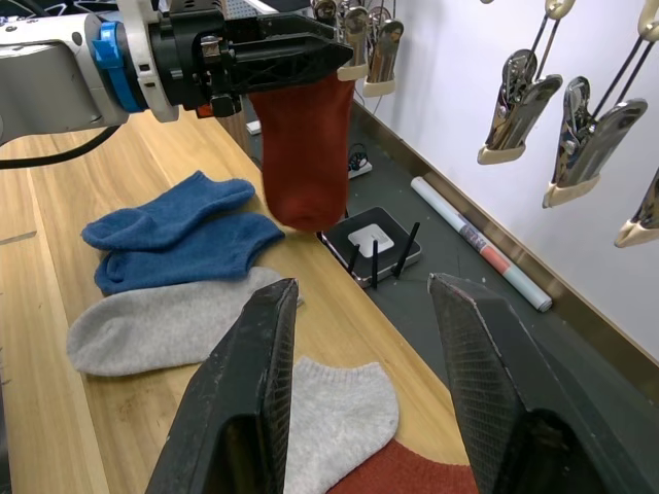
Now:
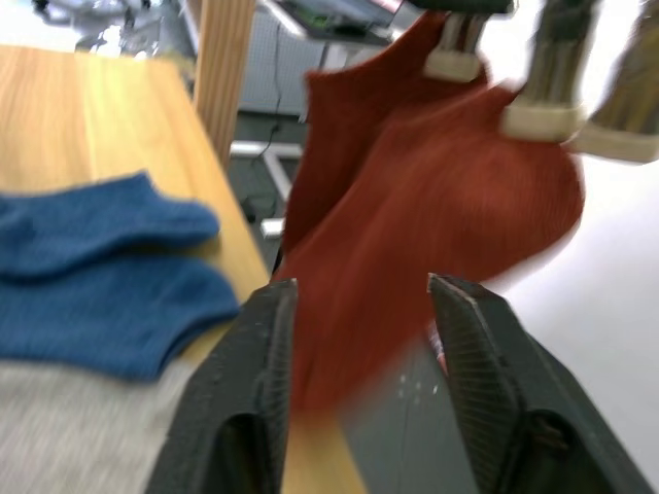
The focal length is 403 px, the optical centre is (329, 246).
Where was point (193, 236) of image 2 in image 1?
[240, 200]
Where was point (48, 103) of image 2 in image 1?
[123, 147]
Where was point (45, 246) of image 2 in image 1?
[164, 229]
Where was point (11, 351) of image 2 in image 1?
[173, 279]
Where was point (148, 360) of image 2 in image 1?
[239, 267]
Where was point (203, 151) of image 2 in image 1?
[229, 145]
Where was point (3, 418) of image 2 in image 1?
[182, 308]
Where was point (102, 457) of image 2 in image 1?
[232, 314]
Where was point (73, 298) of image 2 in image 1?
[189, 250]
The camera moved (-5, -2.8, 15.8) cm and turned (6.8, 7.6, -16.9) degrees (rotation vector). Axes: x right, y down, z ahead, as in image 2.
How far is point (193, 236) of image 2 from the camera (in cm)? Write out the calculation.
Match in image 1: (240, 200)
Lens distortion: small
Corrected for the turn = (240, 200) rotated by (-6.8, -7.6, 16.9) degrees = (195, 214)
Shift in y = 214 - 236 = -22 px
Pixels from centre = 214 - 246 = -32 px
Depth = (focal length * move down - pixels from centre * move ahead) / shift = (403 * (-2.8) - (-32) * 15.8) / (-22) = (-1128.4 - (-505.6)) / (-22) = -622.8 / (-22) = 28.3 cm
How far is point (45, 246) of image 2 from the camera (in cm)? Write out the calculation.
Match in image 1: (164, 229)
Lens distortion: small
Corrected for the turn = (164, 229) rotated by (-6.8, -7.6, 16.9) degrees = (105, 218)
Shift in x = 105 - 45 = 60 px
Pixels from centre = 105 - 329 = -224 px
Depth = (focal length * move right - pixels from centre * move ahead) / shift = (403 * (-5) - (-224) * 15.8) / 60 = (-2015 - (-3539.2)) / 60 = 1524.2 / 60 = 25.4 cm
